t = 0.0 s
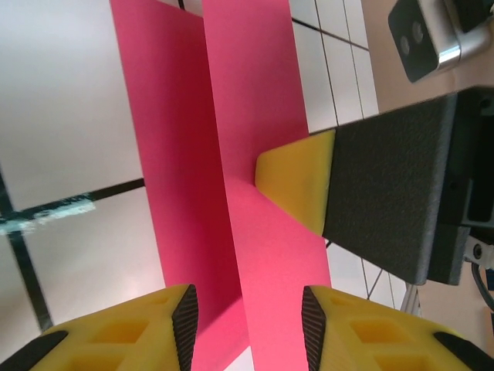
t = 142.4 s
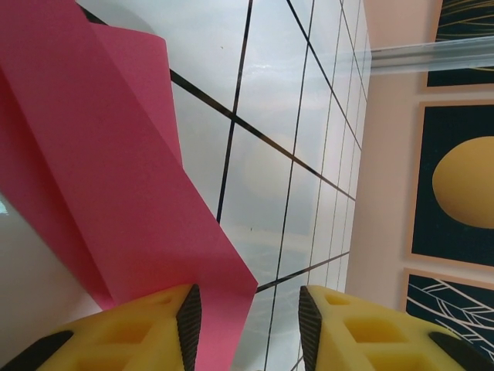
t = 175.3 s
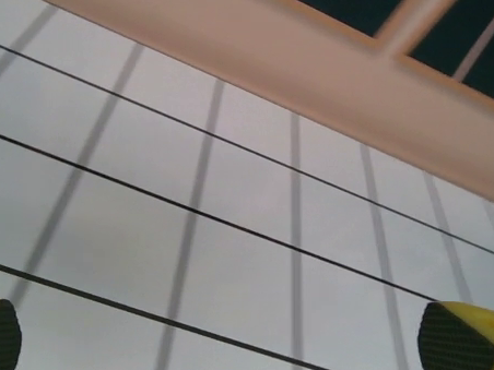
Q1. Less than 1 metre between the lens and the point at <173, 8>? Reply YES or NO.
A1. YES

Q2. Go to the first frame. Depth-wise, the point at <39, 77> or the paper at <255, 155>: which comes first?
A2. I'd say the point at <39, 77>.

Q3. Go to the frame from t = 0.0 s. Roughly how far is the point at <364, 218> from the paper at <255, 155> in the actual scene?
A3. It comes to 0.055 metres.

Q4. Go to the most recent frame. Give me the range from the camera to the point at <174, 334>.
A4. The point at <174, 334> sits about 0.293 metres away.

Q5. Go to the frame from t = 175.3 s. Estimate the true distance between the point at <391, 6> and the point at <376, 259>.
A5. My estimate is 0.262 metres.

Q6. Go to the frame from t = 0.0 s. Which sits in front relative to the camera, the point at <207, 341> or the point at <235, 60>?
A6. The point at <235, 60>, it seems.

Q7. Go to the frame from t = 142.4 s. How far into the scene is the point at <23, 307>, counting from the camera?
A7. Around 0.077 metres.

